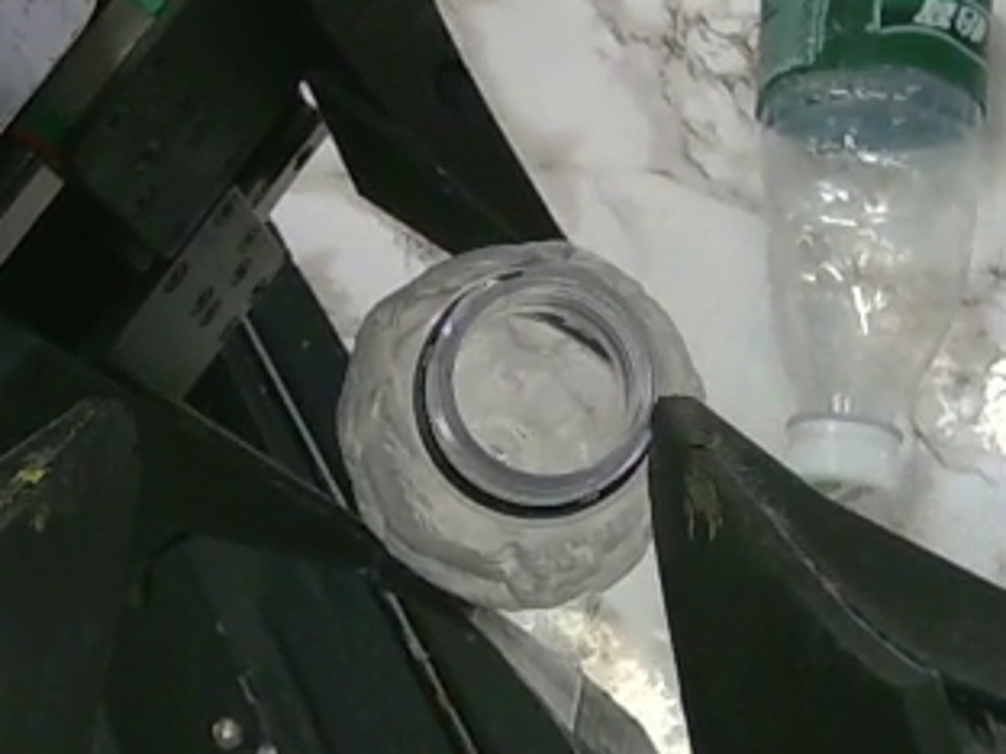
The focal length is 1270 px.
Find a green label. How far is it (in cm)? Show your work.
Position in the image: (859, 4)
Endpoints: (762, 32), (987, 22)
Size in the image = √((987 − 762)² + (32 − 22)²) = 225 px
True size ≈ 7.0 cm
Distance from the camera = focal length × true size / size in the image = 1270 × 7.0 / 225 = 39.5 cm
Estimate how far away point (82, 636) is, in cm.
12.5
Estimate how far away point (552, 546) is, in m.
0.180
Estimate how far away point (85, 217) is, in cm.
20.6
